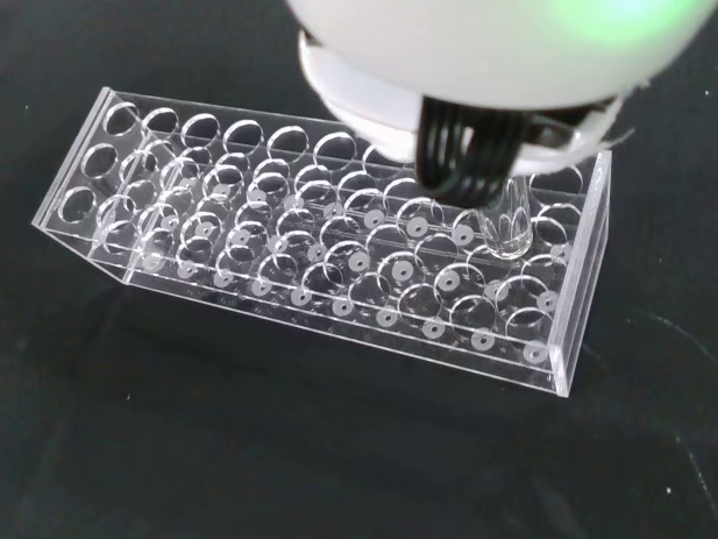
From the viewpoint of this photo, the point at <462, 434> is 31 centimeters away.
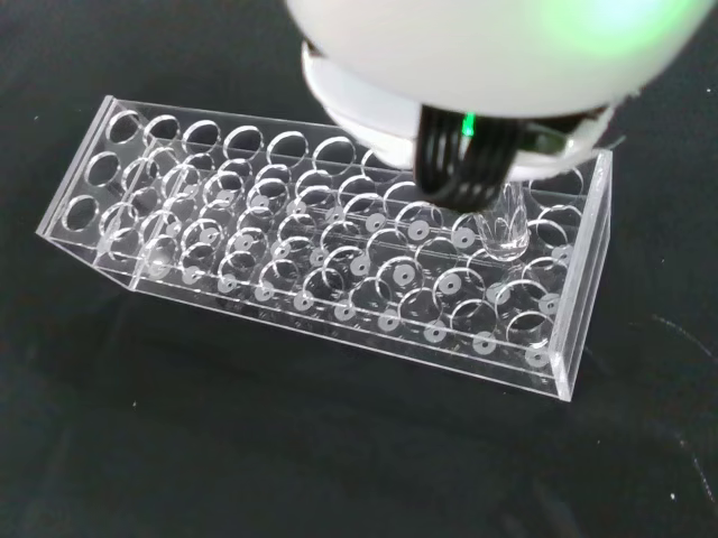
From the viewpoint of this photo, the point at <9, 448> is 37 centimeters away.
